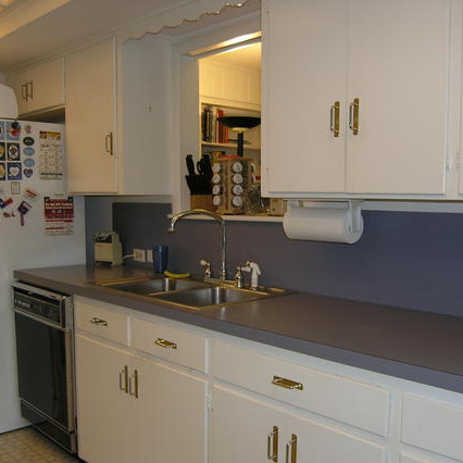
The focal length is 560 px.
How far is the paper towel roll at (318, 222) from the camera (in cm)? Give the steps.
Edges: (282, 221), (363, 222)
Actual size ≈ 31.5 cm
Size in the image = √((363 - 282)² + (222 - 221)²) = 81 px
Depth = focal length · actual size / size in the image = 560 · 31.5 / 81 = 217.8 cm
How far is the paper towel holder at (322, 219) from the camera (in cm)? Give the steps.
Edges: (282, 221), (363, 221)
Actual size ≈ 31.4 cm
Size in the image = 363 - 282 = 81 px
Depth = focal length · actual size / size in the image = 560 · 31.4 / 81 = 217.1 cm
